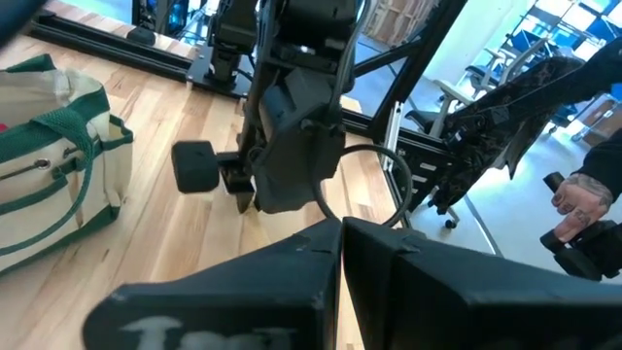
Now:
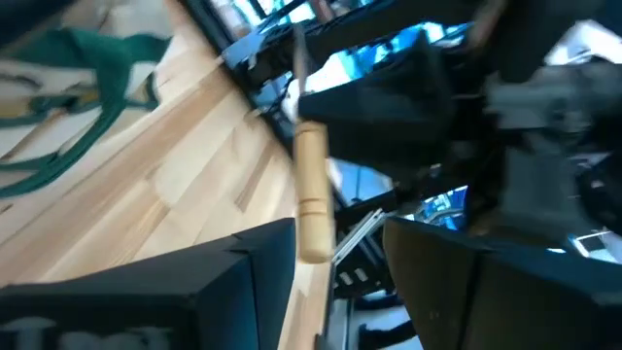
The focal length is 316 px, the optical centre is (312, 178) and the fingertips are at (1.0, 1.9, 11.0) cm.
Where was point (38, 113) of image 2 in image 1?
[57, 180]
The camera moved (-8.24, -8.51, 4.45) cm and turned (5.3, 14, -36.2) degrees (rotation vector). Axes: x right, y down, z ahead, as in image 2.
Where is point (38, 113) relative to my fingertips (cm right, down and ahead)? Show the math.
In image 1: (57, 180)
Lens distortion: small
With the camera's turn undone = (57, 180) rotated by (-5.3, -14, 36.2) degrees = (-35, -4)
Shift in y = -4 - 113 = -117 px
Pixels from centre = -4 - 178 = -182 px
Depth = (focal length · move down - pixels from centre · move ahead) / shift = (316 · (-8.51) - (-182) · 4.45) / (-117) = (-2689.16 - (-809.9)) / (-117) = -1879.26 / (-117) = 16.1 cm
Right of the camera ≈ -14.2 cm
Down from the camera ≈ -3.4 cm
Offset = (right, down, depth) - fingertips = (-14.2, -3.4, 16.1) - (1.0, 1.9, 11.0) = (-15.2, -5.3, 5.1) cm
If I closed now, would that point be between the fingertips? no
